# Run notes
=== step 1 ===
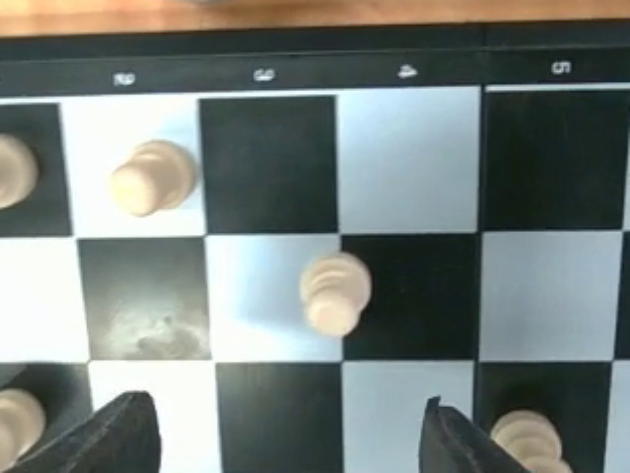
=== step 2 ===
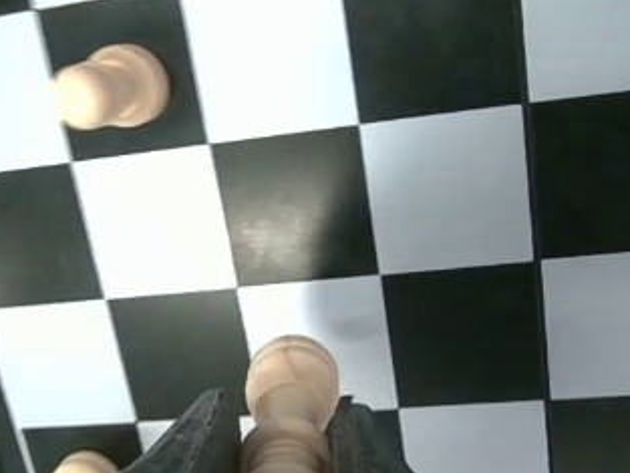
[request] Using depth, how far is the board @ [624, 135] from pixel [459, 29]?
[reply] Close to 3.7 cm.
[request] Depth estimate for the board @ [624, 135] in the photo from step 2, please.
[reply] Estimated at 16.5 cm.
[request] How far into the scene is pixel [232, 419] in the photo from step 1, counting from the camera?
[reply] I'd estimate 21.4 cm.
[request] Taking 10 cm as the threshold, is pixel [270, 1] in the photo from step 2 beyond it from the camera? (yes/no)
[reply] Yes
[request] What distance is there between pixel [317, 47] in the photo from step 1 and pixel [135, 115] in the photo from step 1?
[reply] Close to 4.4 cm.
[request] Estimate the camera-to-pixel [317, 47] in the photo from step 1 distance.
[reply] Somewhere near 19.4 cm.
